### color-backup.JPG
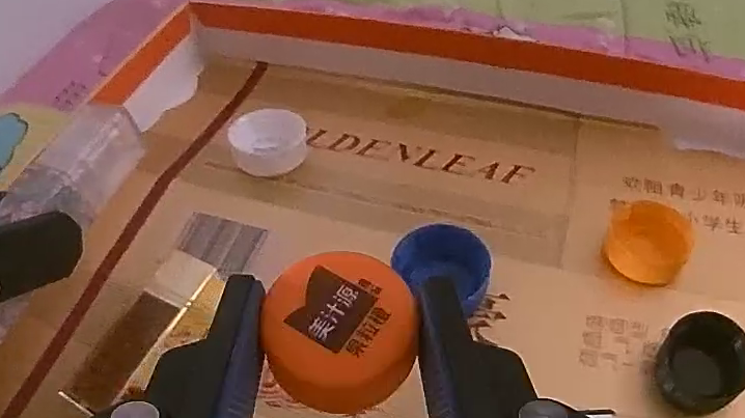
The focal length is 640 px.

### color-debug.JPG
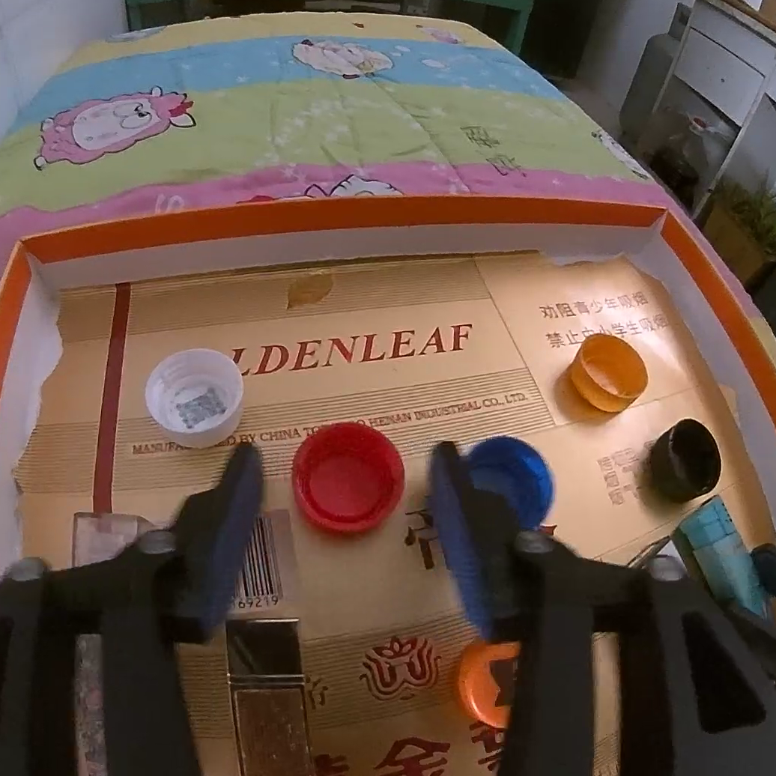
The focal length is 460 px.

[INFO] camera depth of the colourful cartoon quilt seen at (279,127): 257 mm.
